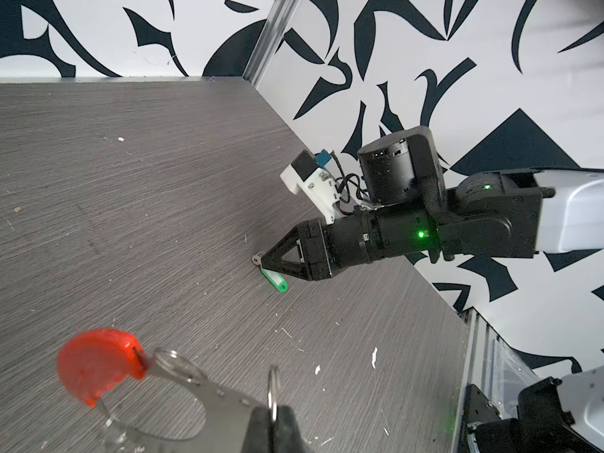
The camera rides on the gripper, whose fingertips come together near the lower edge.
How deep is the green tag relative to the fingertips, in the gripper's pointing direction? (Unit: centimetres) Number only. 30
